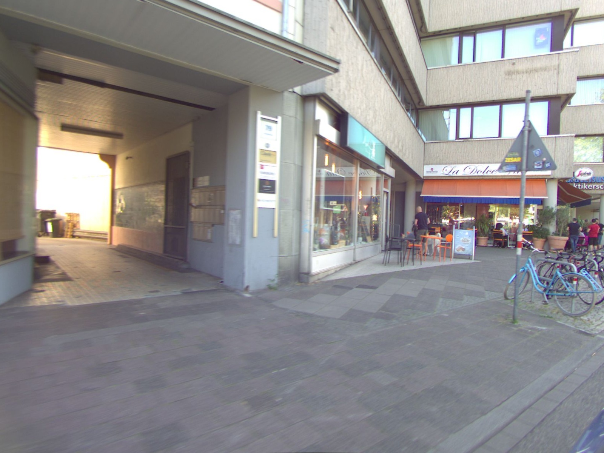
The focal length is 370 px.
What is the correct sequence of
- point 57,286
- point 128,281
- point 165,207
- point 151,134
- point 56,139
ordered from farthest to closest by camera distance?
point 56,139, point 151,134, point 165,207, point 128,281, point 57,286

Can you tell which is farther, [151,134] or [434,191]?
[434,191]

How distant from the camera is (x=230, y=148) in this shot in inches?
279

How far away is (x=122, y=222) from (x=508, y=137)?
1830cm

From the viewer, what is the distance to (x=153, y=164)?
467 inches

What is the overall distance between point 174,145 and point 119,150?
19.3 ft

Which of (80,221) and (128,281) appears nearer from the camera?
(128,281)

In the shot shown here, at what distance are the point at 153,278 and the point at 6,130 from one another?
11.2 feet

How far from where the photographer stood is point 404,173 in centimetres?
1879

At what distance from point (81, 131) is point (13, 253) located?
6.00 metres

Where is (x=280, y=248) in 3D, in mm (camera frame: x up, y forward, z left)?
(-405, 7102, 403)

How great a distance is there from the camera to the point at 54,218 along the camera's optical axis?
61.1ft

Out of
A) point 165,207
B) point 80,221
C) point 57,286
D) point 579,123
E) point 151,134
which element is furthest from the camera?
point 579,123

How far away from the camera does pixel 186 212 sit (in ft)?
30.6

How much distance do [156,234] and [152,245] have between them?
466mm

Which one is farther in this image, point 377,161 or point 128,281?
point 377,161

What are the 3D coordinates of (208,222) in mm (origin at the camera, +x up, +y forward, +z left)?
(81, 8507, 2093)

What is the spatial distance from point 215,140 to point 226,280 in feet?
9.99

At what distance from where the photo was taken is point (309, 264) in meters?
7.55

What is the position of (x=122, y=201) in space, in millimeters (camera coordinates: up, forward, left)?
(928, 14696, 6915)

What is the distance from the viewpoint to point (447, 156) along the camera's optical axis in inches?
781

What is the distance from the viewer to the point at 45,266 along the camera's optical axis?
28.4ft

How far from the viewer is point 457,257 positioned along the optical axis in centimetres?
1287
